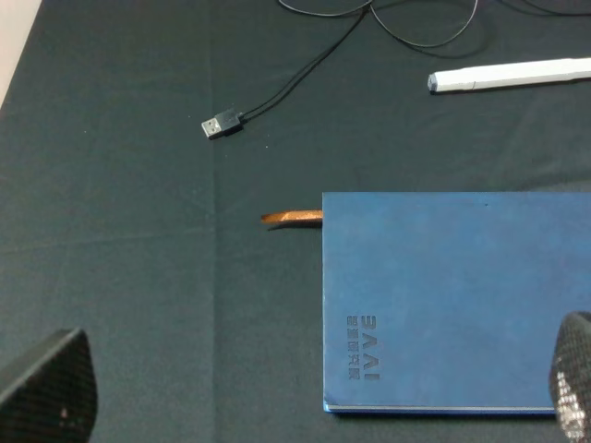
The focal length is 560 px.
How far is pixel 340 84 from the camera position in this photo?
49.2cm

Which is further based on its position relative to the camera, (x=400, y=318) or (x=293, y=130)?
(x=293, y=130)

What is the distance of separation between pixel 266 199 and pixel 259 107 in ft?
0.320

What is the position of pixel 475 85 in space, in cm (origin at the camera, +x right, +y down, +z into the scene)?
(14.7, -11.7, 47.4)

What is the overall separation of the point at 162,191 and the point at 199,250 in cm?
6.3

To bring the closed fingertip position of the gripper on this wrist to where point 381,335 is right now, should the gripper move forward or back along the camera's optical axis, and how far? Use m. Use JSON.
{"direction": "forward", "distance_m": 0.228}

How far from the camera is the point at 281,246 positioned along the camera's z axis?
0.403 m

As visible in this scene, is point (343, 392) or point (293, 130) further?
point (293, 130)

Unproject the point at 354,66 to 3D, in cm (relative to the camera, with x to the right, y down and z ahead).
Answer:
(4.8, -14.1, 50.3)

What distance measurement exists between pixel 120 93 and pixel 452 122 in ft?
0.939

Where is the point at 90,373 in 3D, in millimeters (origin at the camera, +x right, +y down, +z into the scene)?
(-45, 32, 121)

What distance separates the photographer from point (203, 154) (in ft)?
1.487

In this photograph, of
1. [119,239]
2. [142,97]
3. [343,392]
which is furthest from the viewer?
[142,97]

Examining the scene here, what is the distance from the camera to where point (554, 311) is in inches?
14.03

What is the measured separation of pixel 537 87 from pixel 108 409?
41.6 cm

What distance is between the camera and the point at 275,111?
47.7 centimetres

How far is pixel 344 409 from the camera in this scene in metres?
0.330

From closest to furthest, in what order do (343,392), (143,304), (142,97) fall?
(343,392) < (143,304) < (142,97)

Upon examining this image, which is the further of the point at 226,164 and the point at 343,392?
the point at 226,164

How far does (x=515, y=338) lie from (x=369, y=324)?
0.292 feet

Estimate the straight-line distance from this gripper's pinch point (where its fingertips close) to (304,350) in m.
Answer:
0.241

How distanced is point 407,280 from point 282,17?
30.5 cm

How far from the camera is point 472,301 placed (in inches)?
14.22

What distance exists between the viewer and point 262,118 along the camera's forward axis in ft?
1.551

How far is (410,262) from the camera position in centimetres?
37.8

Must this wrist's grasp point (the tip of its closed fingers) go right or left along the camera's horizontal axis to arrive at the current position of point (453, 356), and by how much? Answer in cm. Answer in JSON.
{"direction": "right", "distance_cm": 9.0}

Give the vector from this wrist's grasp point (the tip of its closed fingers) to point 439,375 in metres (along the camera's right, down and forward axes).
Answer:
(0.080, 0.060, 0.213)
